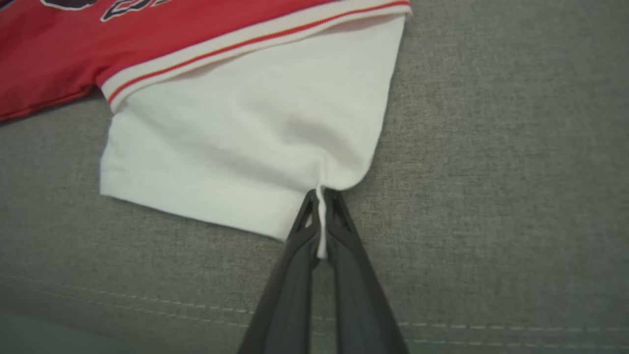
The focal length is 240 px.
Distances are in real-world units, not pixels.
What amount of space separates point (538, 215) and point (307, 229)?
0.081 m

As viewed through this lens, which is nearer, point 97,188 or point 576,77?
point 576,77

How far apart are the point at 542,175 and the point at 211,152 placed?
13.0 cm

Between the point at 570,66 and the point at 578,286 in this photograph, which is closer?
the point at 578,286

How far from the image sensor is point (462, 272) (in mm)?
84

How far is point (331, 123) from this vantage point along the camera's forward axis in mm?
98

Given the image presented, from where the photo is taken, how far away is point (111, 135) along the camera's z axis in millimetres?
115

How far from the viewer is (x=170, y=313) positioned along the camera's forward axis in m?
0.098

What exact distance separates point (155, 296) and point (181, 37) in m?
0.124

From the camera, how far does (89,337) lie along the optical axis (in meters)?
0.103

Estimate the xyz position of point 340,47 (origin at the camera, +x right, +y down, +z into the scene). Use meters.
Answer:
(0.012, -0.059, 0.112)

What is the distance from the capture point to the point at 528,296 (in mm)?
79

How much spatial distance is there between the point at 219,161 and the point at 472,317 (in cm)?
11.2

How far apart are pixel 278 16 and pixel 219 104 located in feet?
0.171

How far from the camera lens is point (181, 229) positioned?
0.105 meters

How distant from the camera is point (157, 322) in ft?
0.323

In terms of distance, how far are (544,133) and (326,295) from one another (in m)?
0.103

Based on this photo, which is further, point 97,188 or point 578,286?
point 97,188

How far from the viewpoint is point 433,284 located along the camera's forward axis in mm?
85

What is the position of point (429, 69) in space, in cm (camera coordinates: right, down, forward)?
(5.1, -4.7, 10.7)

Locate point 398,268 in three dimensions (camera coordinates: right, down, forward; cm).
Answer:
(3.1, 3.4, 8.8)
